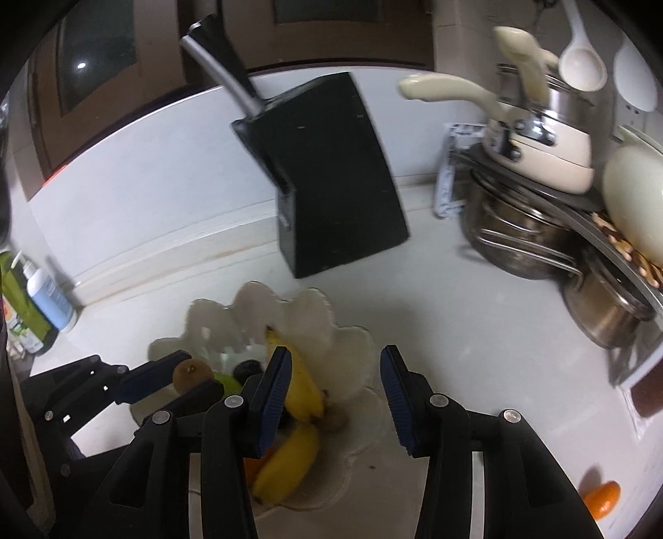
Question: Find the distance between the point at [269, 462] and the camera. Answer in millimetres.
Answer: ~128mm

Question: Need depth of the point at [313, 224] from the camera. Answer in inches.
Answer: ~10.7in

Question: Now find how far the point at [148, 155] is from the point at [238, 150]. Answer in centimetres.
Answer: ~13.0cm

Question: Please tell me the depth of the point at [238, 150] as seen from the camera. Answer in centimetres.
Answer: ~28.9cm

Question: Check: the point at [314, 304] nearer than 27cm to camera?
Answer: Yes

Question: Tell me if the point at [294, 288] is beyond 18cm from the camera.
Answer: Yes

